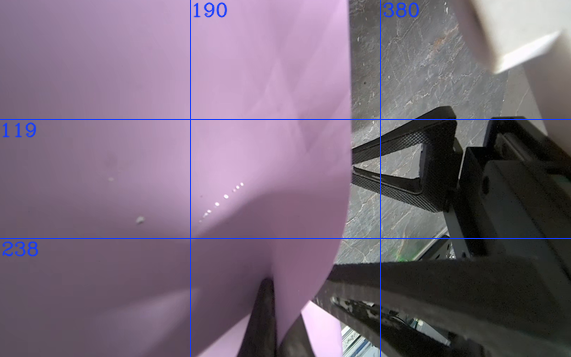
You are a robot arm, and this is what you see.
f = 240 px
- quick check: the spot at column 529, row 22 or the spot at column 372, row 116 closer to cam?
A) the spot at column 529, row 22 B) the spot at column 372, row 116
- A
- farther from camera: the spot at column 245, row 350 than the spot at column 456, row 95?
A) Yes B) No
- B
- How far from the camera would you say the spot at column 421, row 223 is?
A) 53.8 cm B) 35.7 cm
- B
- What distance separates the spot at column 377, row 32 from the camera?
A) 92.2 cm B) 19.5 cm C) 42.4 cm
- B
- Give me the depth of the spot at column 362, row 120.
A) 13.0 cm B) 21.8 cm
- B
